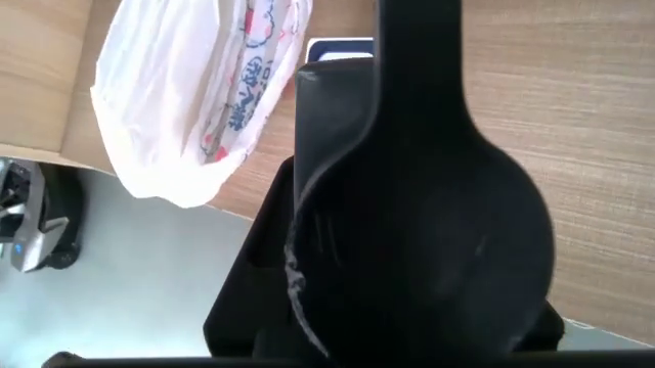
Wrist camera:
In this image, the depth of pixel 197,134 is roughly forty-seven centimetres.
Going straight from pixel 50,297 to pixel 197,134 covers two hundred fourteen centimetres.
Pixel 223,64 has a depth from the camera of forty-eight centimetres.
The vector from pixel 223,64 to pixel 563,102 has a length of forty-one centimetres.
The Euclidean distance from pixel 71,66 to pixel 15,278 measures two hundred twenty centimetres.
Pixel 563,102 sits thirty centimetres from the camera.
